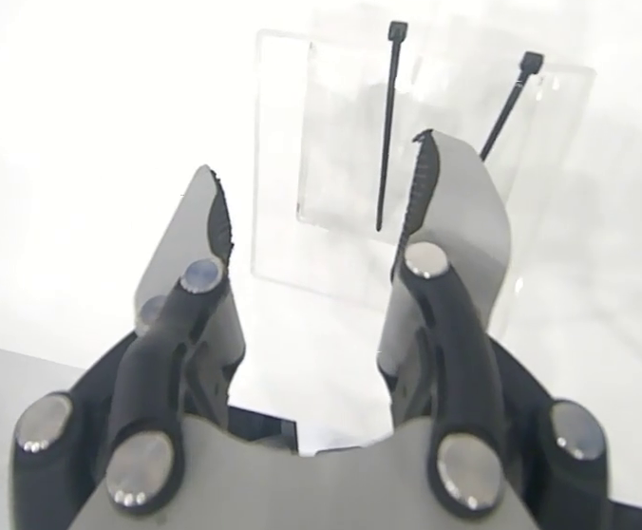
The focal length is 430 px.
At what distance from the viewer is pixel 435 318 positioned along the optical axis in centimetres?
7.8

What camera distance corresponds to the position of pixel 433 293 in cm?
8.1

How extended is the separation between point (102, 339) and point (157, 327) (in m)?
0.25

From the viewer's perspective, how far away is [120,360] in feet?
0.29

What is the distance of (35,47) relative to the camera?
0.19m

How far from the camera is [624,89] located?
128 mm

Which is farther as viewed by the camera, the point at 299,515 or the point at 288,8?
the point at 288,8

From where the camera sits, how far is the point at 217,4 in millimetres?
154

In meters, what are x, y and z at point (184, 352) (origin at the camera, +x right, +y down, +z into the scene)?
(-0.024, 0.014, 0.080)

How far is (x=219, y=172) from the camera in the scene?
20.1cm

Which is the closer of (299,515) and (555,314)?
(299,515)

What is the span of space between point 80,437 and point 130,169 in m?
0.17

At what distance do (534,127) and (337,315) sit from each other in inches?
5.07

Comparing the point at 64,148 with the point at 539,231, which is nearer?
the point at 539,231

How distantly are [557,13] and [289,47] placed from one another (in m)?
0.10

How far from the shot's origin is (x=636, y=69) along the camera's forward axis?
12.4cm

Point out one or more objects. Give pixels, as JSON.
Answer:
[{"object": "clear tray", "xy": [277, 124]}, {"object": "slanted tie", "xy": [507, 108]}, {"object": "straight tie", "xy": [387, 124]}]

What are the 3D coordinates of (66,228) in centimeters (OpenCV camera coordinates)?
(-15.2, -2.5, 25.9)
